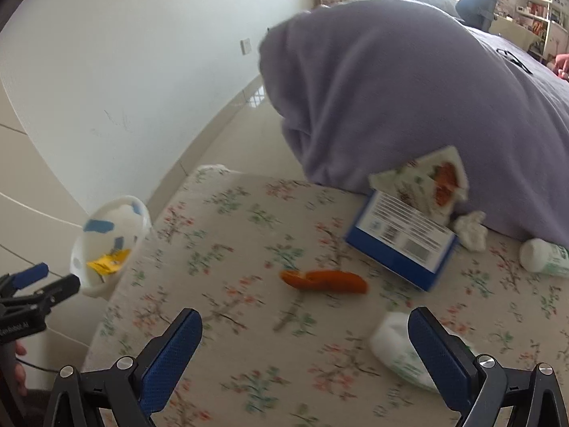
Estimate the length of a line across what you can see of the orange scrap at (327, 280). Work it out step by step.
Actual span ≈ 7.4 cm
Endpoints: (280, 277), (367, 283)
Span in the image = √((367 - 280)² + (283 - 277)²) = 87 px
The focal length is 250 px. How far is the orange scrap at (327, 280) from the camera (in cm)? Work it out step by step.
Distance = focal length × actual span / span in the image = 250 × 7.4 / 87 = 21.3 cm
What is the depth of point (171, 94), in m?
0.66
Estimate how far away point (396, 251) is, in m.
0.20
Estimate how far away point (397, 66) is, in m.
0.18
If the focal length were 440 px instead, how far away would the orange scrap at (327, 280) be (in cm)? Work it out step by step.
Distance = focal length × actual span / span in the image = 440 × 7.4 / 87 = 37.4 cm
